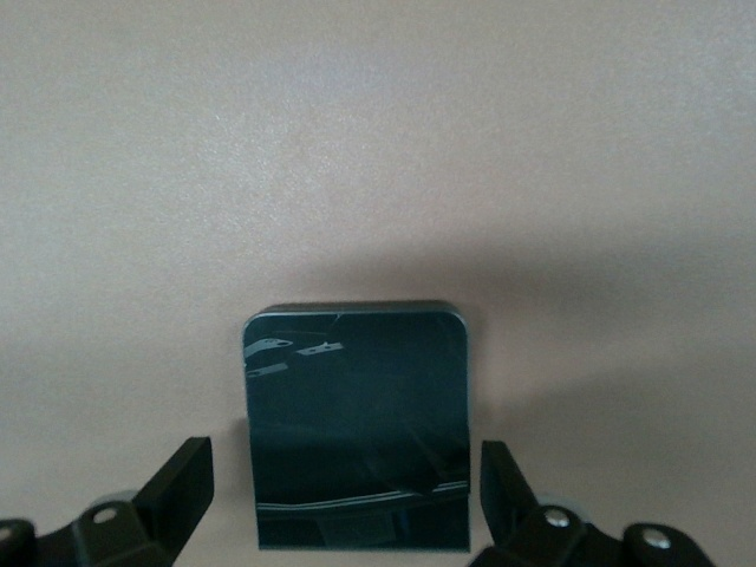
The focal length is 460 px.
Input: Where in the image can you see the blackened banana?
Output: I don't see the blackened banana anywhere in the frame.
